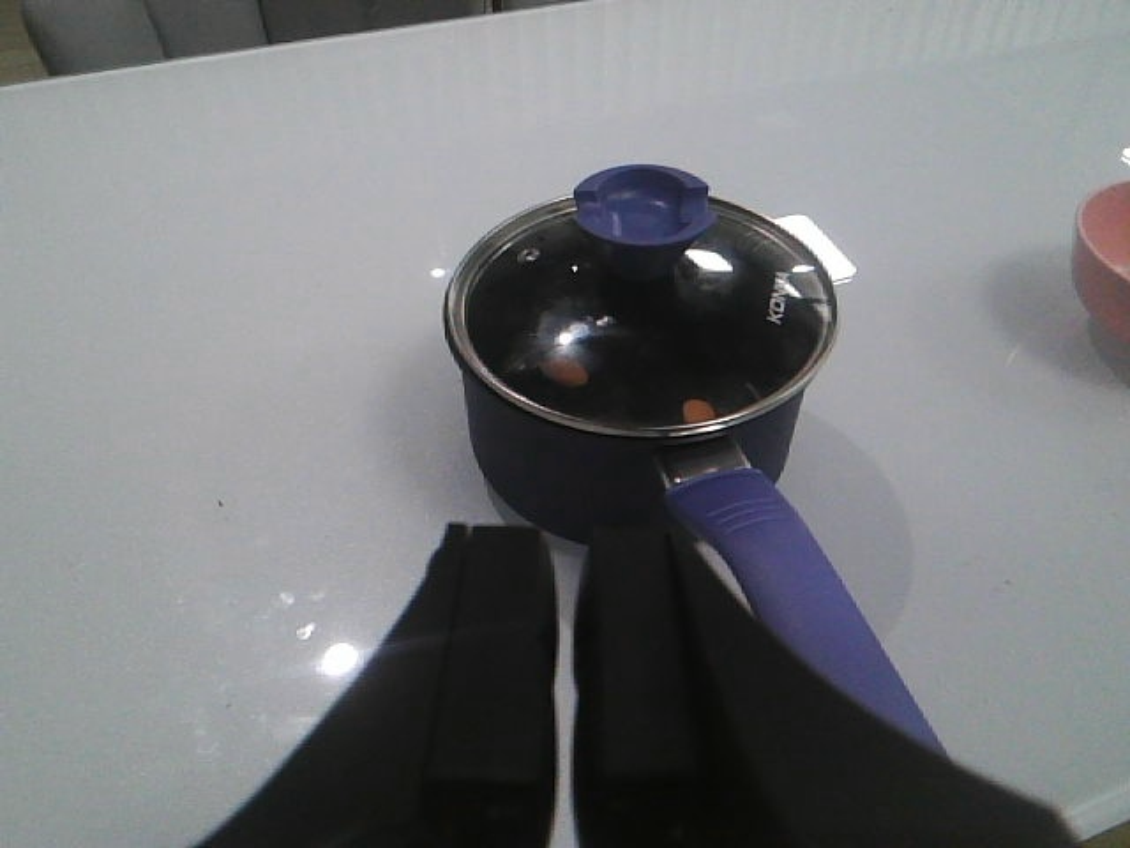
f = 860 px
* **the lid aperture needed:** 0.11 meters
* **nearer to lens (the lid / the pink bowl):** the lid
